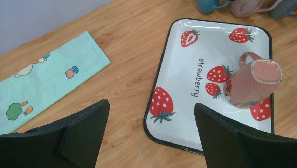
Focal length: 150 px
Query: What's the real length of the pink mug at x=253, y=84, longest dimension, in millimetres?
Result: 114mm end to end.
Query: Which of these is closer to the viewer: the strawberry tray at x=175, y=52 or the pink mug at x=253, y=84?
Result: The pink mug is the nearer one.
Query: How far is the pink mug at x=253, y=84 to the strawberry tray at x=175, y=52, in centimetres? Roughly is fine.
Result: ~21cm
